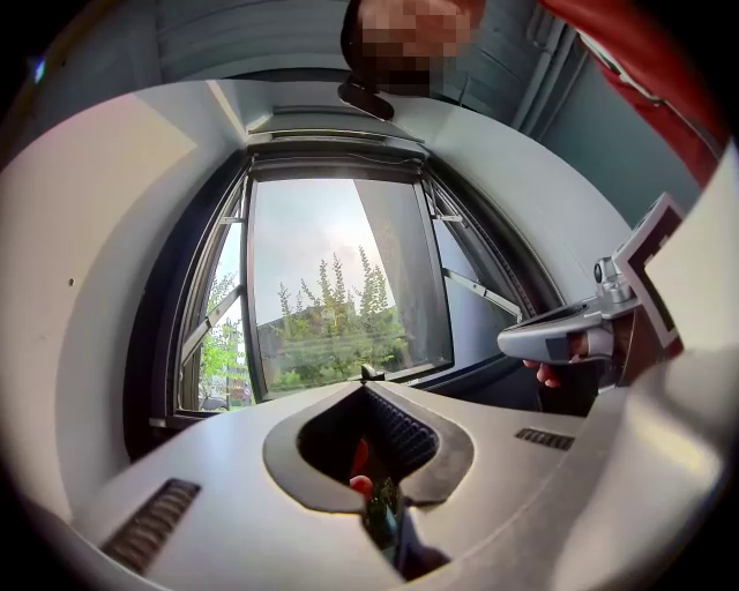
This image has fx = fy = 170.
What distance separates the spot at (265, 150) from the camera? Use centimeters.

around 44.4 centimeters

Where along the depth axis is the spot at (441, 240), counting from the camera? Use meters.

around 0.620 meters

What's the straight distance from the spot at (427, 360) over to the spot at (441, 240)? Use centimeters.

around 47.1 centimeters

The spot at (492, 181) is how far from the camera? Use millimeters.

around 395 millimeters

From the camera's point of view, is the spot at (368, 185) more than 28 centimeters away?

yep

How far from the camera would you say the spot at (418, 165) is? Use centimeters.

around 61.3 centimeters

